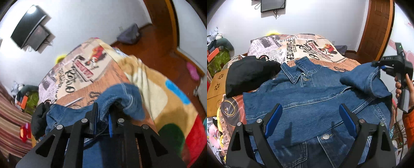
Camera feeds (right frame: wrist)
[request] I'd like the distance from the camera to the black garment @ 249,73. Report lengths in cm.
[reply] 22.2 cm
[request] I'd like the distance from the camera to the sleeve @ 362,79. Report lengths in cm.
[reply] 20.0 cm
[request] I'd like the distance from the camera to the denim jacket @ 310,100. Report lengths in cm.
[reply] 22.9 cm
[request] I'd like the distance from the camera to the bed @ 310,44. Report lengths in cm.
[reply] 59.9 cm
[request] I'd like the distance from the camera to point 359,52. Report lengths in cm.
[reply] 177.8 cm
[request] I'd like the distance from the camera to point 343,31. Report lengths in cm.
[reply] 142.6 cm
